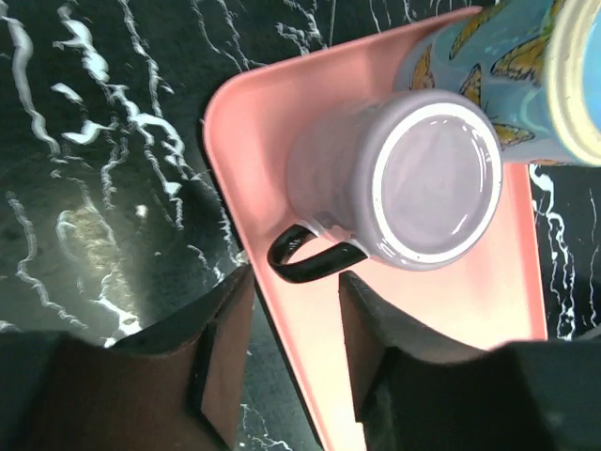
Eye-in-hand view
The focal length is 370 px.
**Question:** Would packing the mug at x=395, y=176 away shrink the tally of items right of the gripper in the camera's view?
A) yes
B) no
**Answer:** A

**Question:** Which image half, right or left, should the arm drop a lid in so it shares a side with the mug at x=395, y=176?
A) right
B) left
**Answer:** A

**Question:** In a Cartesian frame with y pointing up over the image, would subtracting the y of the mug at x=395, y=176 from the y of the handle at x=341, y=256 give a negative or positive number?
A) negative
B) positive
**Answer:** A

**Question:** If the pink tray at x=483, y=301 were dragged vertically to the bottom of the photo, would the bottom-right quarter contain it?
A) no
B) yes
**Answer:** B

